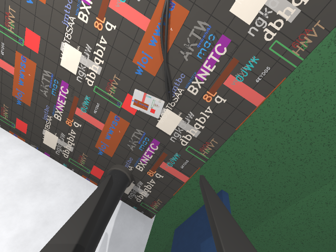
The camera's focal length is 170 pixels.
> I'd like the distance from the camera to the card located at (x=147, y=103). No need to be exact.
0.44 m.
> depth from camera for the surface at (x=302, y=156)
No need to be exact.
That's 1.17 m.
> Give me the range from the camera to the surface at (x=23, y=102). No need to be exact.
Roughly 0.54 m.
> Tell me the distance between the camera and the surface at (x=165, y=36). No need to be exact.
Close to 0.36 m.
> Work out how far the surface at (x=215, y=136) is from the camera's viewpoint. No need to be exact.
The camera is 0.44 m from the surface at (x=215, y=136).
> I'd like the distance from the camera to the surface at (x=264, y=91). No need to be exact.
About 0.37 m.
